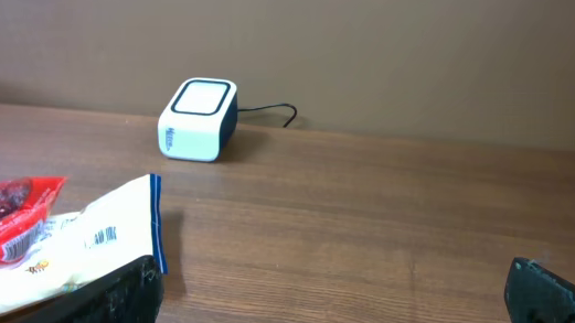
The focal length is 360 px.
Q1. Is the red stick pack at a distance of less than 15 centimetres from the tips of the gripper fingers?
A1. no

Q2. How far would my fingertips travel in a straight line to get to the white pouch? (in cm) Roughly is fine.
A2. roughly 29 centimetres

Q3. In order to align with the printed barcode at (14, 248), should the arm translate left or right?
A3. left

Q4. From the tips of the fingers, how far forward along the approach axis is the printed barcode at (14, 248)? (in cm) Roughly is fine.
A4. roughly 14 centimetres

